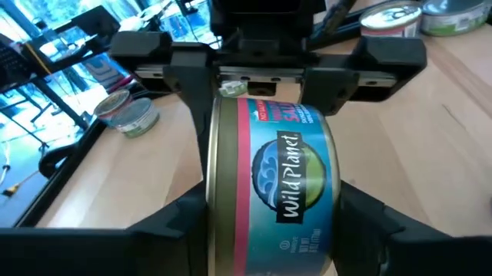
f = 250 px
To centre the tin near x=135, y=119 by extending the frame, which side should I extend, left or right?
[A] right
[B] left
B
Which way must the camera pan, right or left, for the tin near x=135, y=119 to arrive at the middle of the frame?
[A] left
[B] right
A
